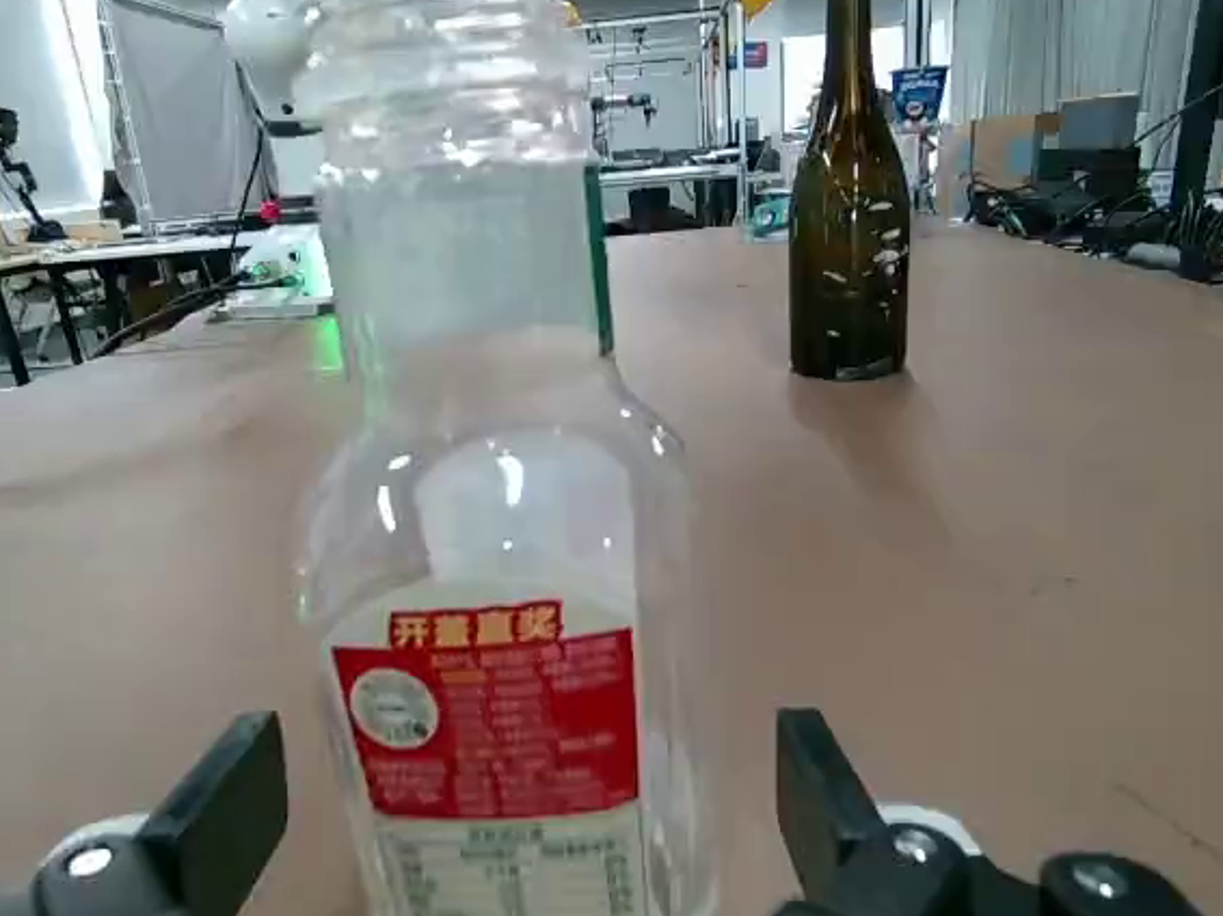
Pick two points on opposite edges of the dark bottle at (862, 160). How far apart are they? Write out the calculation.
Real size ≈ 6.7 cm
Edge pixels: (802, 160), (899, 160)
Size in pixels = 899 − 802 = 97 px
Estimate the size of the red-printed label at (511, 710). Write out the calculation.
Real size ≈ 3.9 cm
Edge pixels: (352, 718), (634, 704)
Size in pixels = √((634 − 352)² + (718 − 704)²) = 282 px
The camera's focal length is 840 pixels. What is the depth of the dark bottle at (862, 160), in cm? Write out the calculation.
Depth = focal length × real size / size in pixels = 840 × 6.7 / 97 = 58.0 cm
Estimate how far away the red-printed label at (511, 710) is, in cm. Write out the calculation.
Depth = focal length × real size / size in pixels = 840 × 3.9 / 282 = 11.6 cm
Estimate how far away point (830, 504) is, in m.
0.41
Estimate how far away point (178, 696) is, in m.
0.30
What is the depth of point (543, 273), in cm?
11.2
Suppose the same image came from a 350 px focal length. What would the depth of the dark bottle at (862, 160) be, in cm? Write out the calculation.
Depth = focal length × real size / size in pixels = 350 × 6.7 / 97 = 24.2 cm
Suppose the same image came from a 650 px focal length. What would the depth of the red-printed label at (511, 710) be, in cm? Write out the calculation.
Depth = focal length × real size / size in pixels = 650 × 3.9 / 282 = 9.0 cm
